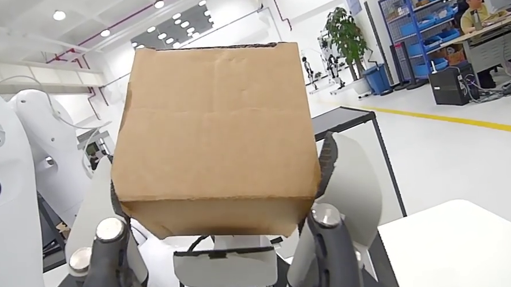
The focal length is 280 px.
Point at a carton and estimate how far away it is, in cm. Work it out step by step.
Position in the image: (214, 138)
Endpoints: (115, 148), (314, 137)
Apparent size = √((314 − 115)² + (148 − 137)²) = 199 px
Real size ≈ 7.3 cm
Depth = focal length × real size ÷ apparent size = 280 × 7.3 ÷ 199 = 10.3 cm
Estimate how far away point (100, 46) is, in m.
6.276
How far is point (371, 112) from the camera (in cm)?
97.6
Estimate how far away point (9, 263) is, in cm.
28.2
